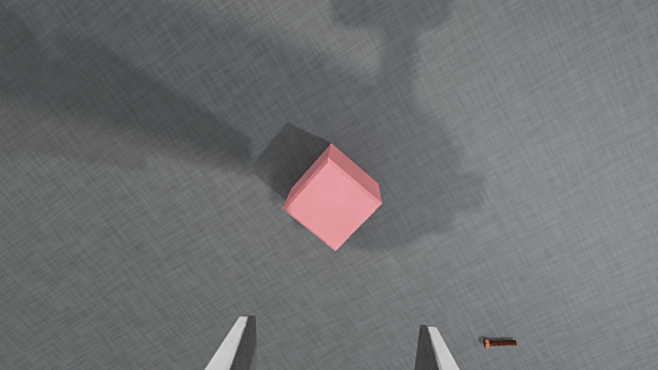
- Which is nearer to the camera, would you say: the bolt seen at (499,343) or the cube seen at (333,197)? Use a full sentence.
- Comparing how far the bolt seen at (499,343) and the cube seen at (333,197) are from the camera, the nearer is the cube.
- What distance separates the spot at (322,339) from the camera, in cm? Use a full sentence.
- From where the picture was taken, the spot at (322,339) is about 22.9 cm away.
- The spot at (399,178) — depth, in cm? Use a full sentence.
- The spot at (399,178) appears at a camera distance of 19.8 cm.
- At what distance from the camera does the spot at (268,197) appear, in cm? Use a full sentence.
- The distance from the camera to the spot at (268,197) is 20.5 cm.
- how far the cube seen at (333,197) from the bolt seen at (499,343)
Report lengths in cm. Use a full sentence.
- distance from the cube seen at (333,197) to the bolt seen at (499,343) is roughly 13.1 cm
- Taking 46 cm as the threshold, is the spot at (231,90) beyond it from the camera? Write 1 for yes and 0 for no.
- 0
